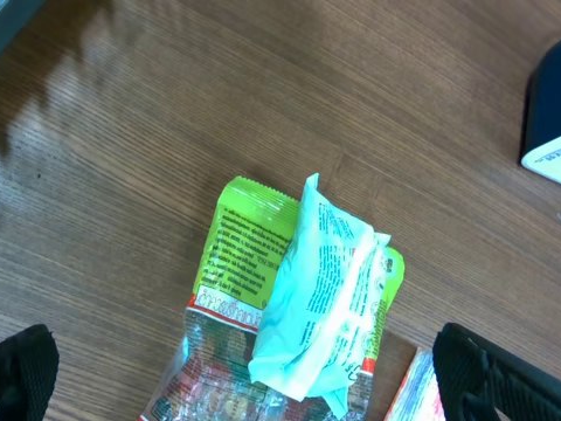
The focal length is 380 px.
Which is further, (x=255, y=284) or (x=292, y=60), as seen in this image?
(x=292, y=60)

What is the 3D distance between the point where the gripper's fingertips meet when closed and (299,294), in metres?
0.112

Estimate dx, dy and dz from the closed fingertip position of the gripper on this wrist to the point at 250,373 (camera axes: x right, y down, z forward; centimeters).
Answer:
(-0.6, 4.8, 9.6)

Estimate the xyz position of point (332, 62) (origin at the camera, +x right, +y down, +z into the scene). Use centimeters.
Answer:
(4.0, -11.5, 29.9)

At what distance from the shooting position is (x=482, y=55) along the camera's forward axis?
35.9cm

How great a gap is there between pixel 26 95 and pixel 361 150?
0.750ft

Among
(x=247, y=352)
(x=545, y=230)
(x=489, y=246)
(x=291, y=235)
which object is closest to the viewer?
(x=247, y=352)

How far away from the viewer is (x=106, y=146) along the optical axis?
22.6cm

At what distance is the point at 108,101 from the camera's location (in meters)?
0.232

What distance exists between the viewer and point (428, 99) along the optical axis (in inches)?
12.84

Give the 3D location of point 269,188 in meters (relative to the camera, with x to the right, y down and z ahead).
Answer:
(-0.008, -0.014, 0.245)

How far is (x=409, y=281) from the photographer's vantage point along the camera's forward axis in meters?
0.287

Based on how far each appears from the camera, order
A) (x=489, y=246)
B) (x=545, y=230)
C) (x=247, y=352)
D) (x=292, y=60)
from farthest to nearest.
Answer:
(x=545, y=230) > (x=489, y=246) > (x=292, y=60) > (x=247, y=352)

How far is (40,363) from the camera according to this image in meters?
0.084

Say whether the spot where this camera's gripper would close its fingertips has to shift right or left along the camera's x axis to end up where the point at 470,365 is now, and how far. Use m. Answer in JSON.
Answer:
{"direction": "right", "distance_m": 0.049}

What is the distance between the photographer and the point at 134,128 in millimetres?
235

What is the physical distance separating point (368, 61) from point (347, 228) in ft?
0.526

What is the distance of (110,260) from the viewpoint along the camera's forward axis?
8.47 inches

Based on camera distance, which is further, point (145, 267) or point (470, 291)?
point (470, 291)

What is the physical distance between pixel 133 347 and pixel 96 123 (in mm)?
138

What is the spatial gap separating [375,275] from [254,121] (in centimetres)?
13.1

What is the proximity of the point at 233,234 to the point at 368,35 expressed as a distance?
20.7 centimetres

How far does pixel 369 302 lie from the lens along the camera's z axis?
0.215m

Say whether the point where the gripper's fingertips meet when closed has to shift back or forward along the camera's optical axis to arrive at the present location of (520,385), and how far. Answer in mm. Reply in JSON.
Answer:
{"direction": "back", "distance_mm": 25}

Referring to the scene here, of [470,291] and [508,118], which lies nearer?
[470,291]

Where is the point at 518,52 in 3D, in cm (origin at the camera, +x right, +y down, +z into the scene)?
(22.4, -15.0, 37.7)

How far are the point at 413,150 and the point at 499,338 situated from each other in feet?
0.526
